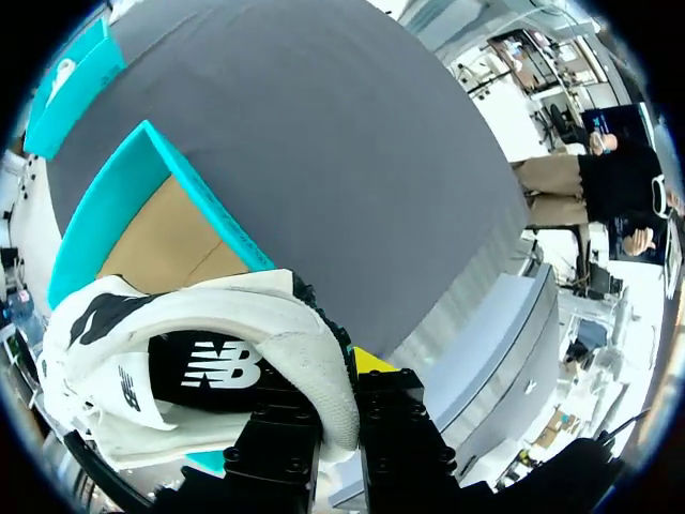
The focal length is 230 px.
### Is it the surface at (348, 289) or the surface at (237, 333) that's farther from the camera? Use a full sentence.
Of the surface at (348, 289) and the surface at (237, 333), the more remote from the camera is the surface at (348, 289).

### If I'm looking through this camera, how far away is the surface at (167, 192) in millimeters? Use a full sentence.
The surface at (167, 192) sits 259 mm from the camera.

### camera to the surface at (224, 172) distance pls
Measure in millimeters. Use a full sentence.
From where the picture was taken, the surface at (224, 172) is about 289 mm away.

### How far does the camera sit from the surface at (189, 176) in millimeters? Use a full sentence.
From the look of it, the surface at (189, 176) is 193 mm from the camera.

### i need the depth for the surface at (307, 421)
Measure in millimeters. Use a full sentence.
The surface at (307, 421) lies at roughly 66 mm from the camera.

### In this picture, how far from the camera is the surface at (276, 155) in millimeters? Use a full sentence.
The depth of the surface at (276, 155) is 310 mm.

